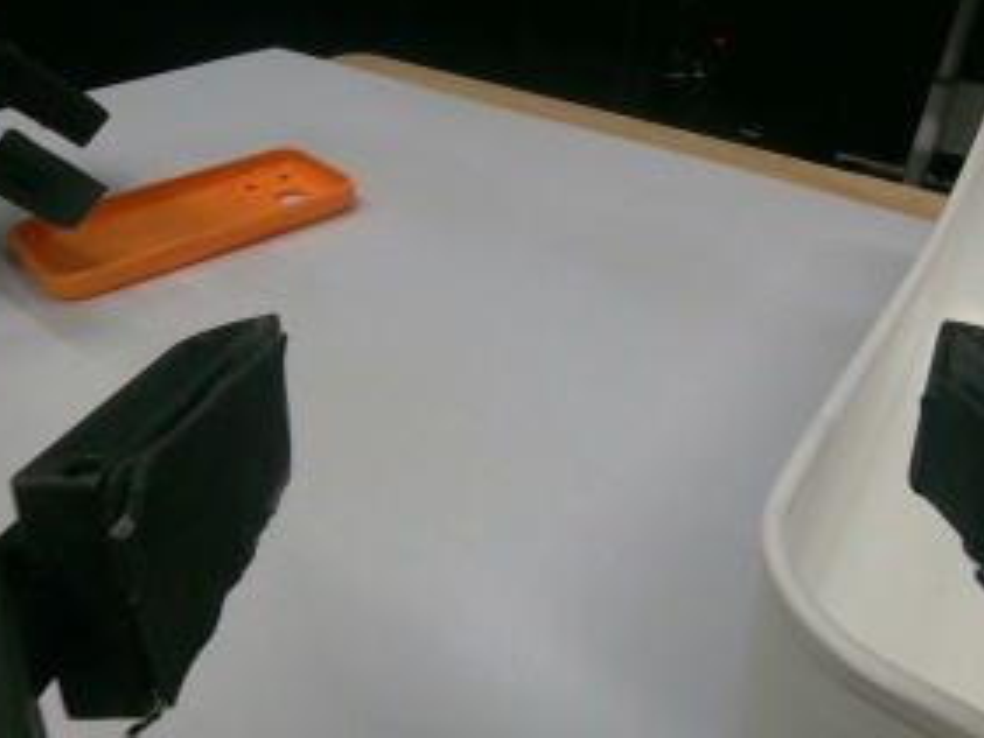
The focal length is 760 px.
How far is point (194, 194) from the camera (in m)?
0.408
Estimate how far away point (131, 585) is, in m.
0.062
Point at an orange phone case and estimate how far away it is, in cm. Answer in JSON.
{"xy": [187, 218], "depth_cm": 38.4}
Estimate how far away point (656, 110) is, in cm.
181.0
